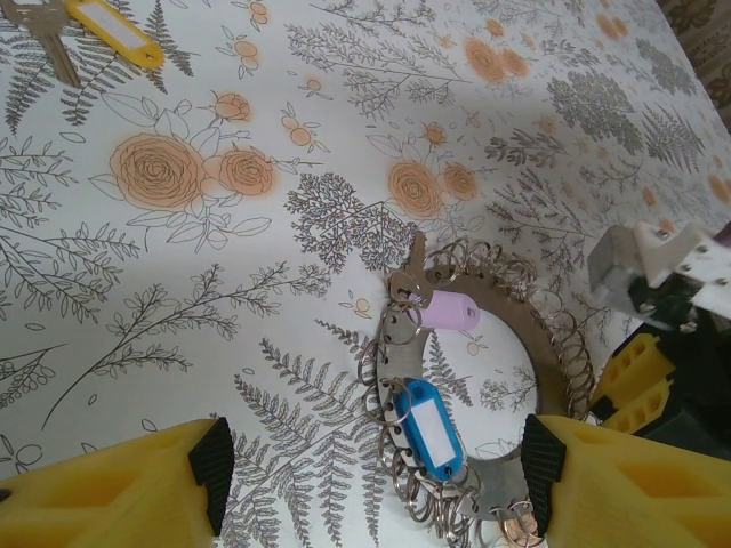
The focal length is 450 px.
Question: If the picture were reflected across its vertical centre line, is the blue-tagged key at (430, 433) then to the left or right of the yellow tag at (122, 40)?
Answer: left

Question: In a horizontally flipped copy of this image, which side of the yellow tag at (122, 40) would the blue-tagged key at (430, 433) be on, left or right?
Answer: left

Question: In the camera's view, which direction should the gripper travel to get farther from the lilac-tagged key at (450, 311), right or left?
Answer: left

Question: If pixel rows were numbered from the bottom of the photo upward, which of the yellow tag at (122, 40) or the blue-tagged key at (430, 433) would sit on a higher-numbered row?
Answer: the yellow tag

Question: Someone who gets it wrong says the lilac-tagged key at (450, 311) is on which side of the gripper in the camera view, left or right?
Answer: left

Question: Reading the picture upward from its lower edge, which comes last, the blue-tagged key at (430, 433) or the lilac-tagged key at (450, 311)?
Answer: the lilac-tagged key

